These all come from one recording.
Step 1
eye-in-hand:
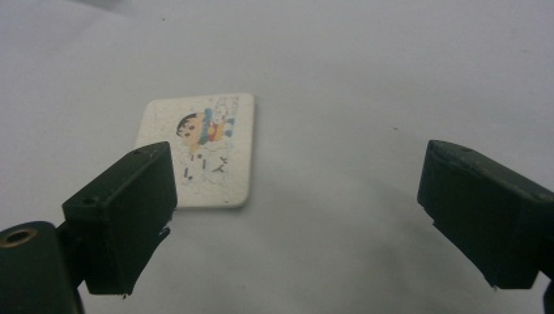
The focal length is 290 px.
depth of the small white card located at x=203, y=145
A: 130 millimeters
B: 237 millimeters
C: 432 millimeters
A

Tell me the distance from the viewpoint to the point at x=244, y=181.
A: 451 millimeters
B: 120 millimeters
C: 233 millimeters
B

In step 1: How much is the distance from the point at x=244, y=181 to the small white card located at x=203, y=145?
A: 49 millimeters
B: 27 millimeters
B

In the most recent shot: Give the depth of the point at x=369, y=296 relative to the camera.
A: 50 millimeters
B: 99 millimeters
B

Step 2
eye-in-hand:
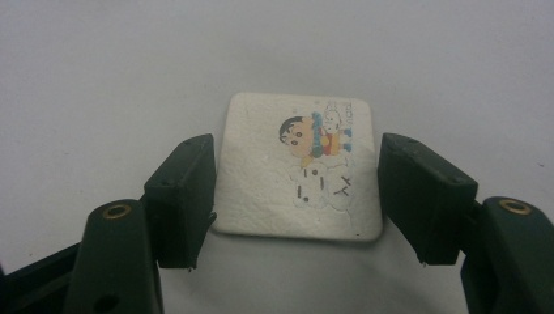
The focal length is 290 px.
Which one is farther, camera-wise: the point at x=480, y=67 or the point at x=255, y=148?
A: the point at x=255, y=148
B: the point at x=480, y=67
B

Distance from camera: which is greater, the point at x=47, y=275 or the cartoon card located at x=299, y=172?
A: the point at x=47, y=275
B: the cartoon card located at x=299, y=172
B

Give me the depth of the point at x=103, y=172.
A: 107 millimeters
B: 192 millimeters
A

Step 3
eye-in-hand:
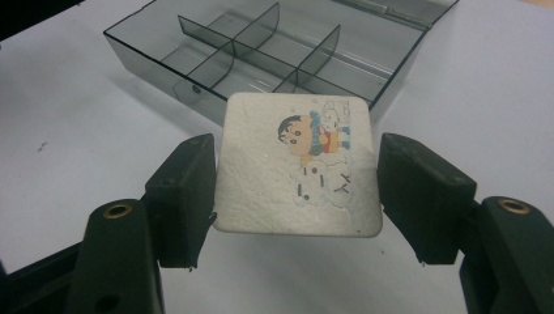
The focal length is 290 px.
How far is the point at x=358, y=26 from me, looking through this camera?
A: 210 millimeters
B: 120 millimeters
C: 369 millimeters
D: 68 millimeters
A

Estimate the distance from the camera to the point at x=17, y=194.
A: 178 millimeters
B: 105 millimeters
A

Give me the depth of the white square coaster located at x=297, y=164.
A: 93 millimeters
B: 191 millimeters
A

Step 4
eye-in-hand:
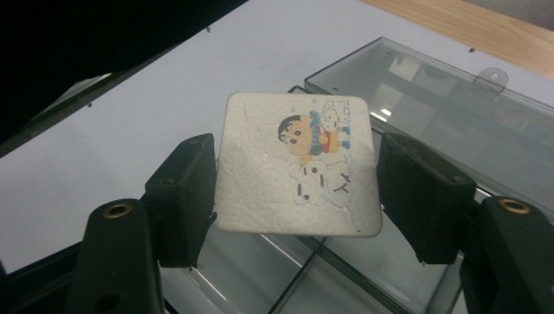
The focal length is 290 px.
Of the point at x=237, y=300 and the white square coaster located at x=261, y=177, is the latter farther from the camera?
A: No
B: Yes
A

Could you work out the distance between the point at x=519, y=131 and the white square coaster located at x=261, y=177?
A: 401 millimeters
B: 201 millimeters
B

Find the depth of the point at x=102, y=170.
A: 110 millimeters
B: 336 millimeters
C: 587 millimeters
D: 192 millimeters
D

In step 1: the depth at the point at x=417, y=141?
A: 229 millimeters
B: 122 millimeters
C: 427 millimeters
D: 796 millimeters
B

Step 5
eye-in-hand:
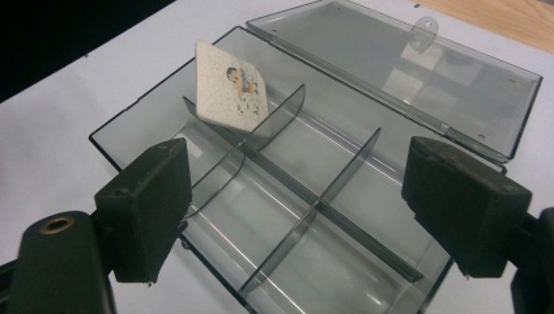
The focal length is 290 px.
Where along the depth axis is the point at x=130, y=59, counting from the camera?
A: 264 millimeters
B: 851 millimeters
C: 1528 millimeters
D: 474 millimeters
A

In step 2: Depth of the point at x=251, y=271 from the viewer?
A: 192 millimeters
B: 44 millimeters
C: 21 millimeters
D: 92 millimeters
D

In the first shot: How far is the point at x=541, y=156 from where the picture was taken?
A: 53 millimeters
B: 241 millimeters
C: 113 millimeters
C

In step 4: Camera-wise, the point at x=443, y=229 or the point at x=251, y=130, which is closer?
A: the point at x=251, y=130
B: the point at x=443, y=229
B

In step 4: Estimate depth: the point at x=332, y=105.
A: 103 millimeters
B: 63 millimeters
A

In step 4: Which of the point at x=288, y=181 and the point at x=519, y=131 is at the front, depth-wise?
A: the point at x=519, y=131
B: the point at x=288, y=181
B

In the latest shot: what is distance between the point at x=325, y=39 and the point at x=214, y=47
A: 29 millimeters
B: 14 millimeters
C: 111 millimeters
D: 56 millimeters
C

